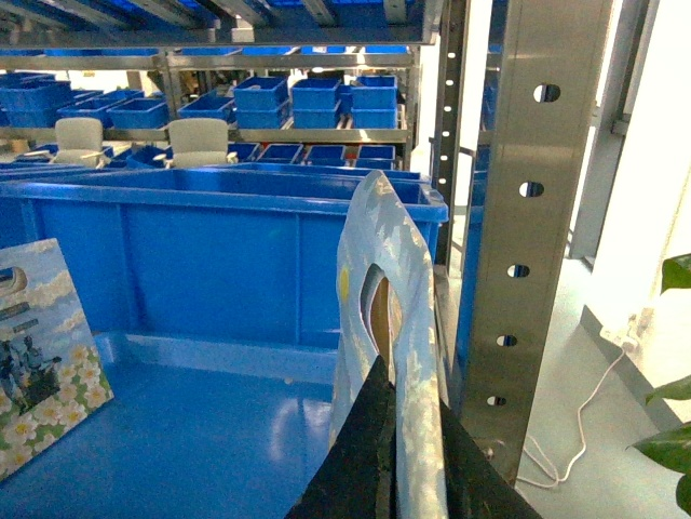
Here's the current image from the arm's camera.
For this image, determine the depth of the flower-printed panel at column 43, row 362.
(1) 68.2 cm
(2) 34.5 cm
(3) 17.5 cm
2
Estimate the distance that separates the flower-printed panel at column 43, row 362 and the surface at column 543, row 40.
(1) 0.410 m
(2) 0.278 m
1
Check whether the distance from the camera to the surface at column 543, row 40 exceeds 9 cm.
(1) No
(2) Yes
2
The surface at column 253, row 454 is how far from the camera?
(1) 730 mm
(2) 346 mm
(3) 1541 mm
2
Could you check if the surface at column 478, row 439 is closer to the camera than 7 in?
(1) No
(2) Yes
1
